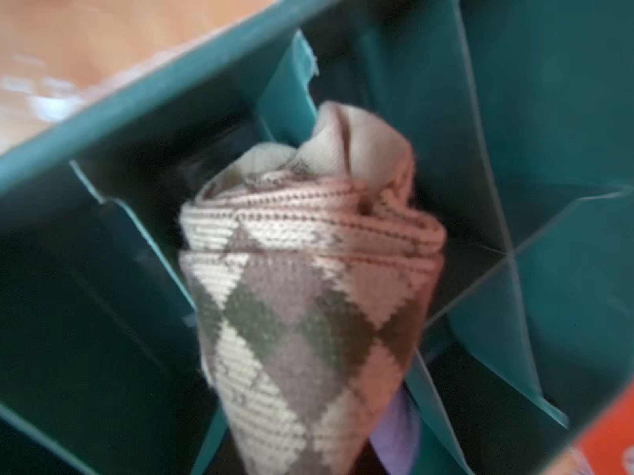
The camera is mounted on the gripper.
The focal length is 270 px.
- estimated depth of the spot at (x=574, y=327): 0.186 m
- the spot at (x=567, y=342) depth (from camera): 0.192 m
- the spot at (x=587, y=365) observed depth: 0.187 m
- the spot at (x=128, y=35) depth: 0.109 m
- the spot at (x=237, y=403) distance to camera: 0.059 m
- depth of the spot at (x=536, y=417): 0.190 m
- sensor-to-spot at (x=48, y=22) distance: 0.098 m
